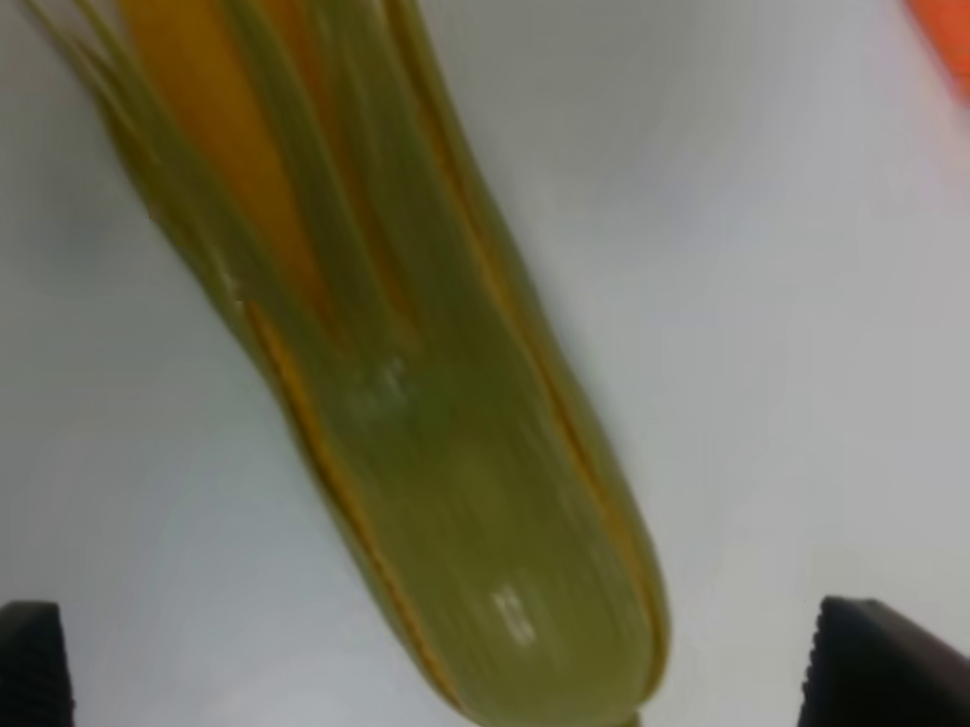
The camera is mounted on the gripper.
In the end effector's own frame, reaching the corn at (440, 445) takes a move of 0.1 cm left, 0.9 cm up and 4.6 cm forward.
